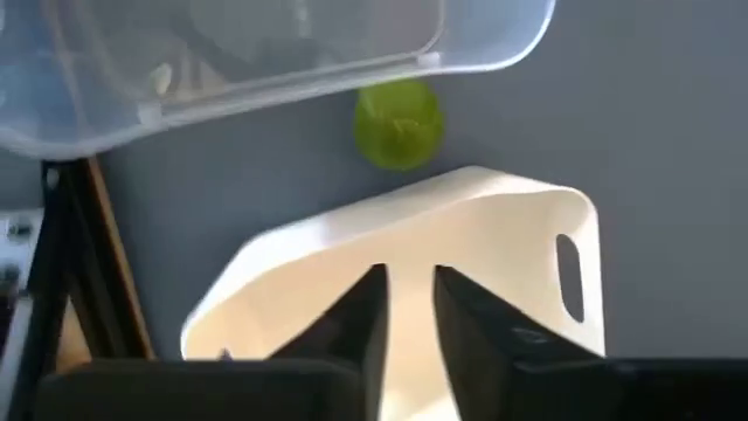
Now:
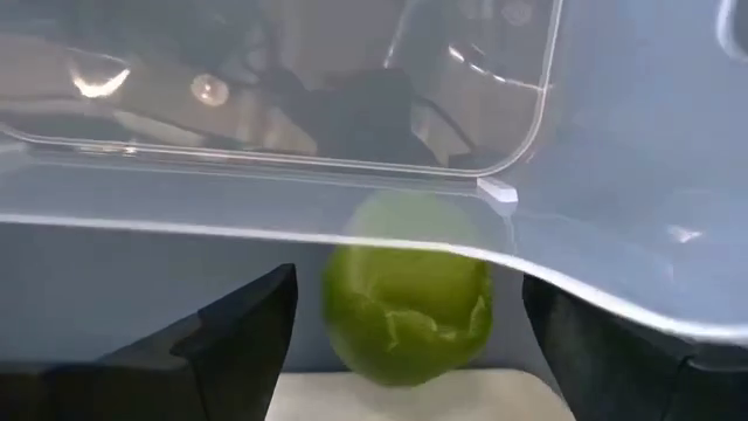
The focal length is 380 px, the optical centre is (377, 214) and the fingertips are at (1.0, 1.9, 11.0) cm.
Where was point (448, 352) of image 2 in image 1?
[428, 138]
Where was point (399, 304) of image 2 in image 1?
[398, 116]
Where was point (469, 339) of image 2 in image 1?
[434, 125]
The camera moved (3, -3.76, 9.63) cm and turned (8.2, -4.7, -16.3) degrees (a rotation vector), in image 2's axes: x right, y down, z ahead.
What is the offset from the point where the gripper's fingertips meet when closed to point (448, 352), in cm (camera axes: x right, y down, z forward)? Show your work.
Same point in image 1: (428, 138)
Lens distortion: small
With the camera's turn undone = (428, 138) rotated by (-8.2, 4.7, 16.3) degrees = (471, 214)
Parallax in y = 214 - 352 = -138 px
Pixels from centre = 214 - 214 = 0 px
Depth = (focal length * move down - pixels from centre * move ahead) / parallax = (380 * (-3.76) - 0 * 9.63) / (-138) = (-1428.8 - 0) / (-138) = -1428.8 / (-138) = 10.4 cm
Right of the camera = (x - centre x) * depth / focal length = (448 - 377) * 10.4 / 380 = 1.9 cm
Down from the camera = (y - centre y) * depth / focal length = (352 - 214) * 10.4 / 380 = 3.8 cm
Offset = (right, down, depth) - fingertips = (1.9, 3.8, 10.4) - (1.0, 1.9, 11.0) = (0.9, 1.9, -0.6) cm
Would the fingertips close on that exact spot? maybe
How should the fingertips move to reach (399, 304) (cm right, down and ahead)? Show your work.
Same point in image 1: (398, 116)
Lens distortion: small
With the camera's turn undone = (398, 116) rotated by (-8.2, 4.7, 16.3) degrees = (447, 185)
Parallax in y = 185 - 304 = -119 px
Pixels from centre = 185 - 214 = -29 px
Depth = (focal length * move down - pixels from centre * move ahead) / parallax = (380 * (-3.76) - (-29) * 9.63) / (-119) = (-1428.8 - (-279.27)) / (-119) = -1149.53 / (-119) = 9.7 cm
Right of the camera = (x - centre x) * depth / focal length = (399 - 377) * 9.7 / 380 = 0.6 cm
Down from the camera = (y - centre y) * depth / focal length = (304 - 214) * 9.7 / 380 = 2.3 cm
Offset = (right, down, depth) - fingertips = (0.6, 2.3, 9.7) - (1.0, 1.9, 11.0) = (-0.4, 0.4, -1.3) cm
Would the fingertips close on that exact spot? yes
